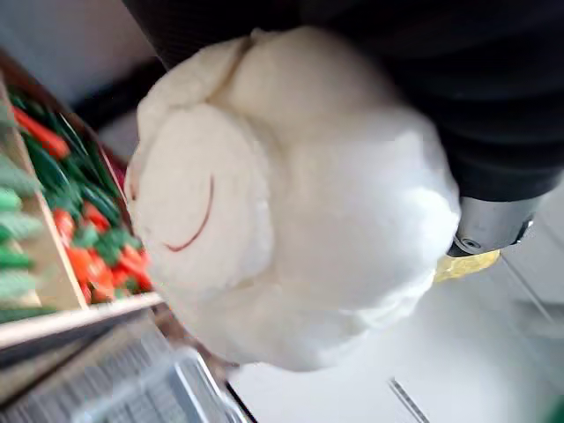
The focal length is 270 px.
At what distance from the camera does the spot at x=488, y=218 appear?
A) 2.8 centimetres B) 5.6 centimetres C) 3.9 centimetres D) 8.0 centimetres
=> D)
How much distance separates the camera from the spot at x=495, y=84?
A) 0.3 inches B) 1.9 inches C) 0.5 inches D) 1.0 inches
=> B)
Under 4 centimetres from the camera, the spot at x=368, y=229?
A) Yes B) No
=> B)
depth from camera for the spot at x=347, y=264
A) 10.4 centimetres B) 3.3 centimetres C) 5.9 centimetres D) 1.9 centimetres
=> C)
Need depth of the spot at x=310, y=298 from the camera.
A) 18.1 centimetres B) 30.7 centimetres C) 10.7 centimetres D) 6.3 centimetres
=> D)
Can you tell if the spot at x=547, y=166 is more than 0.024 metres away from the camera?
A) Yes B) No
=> A)
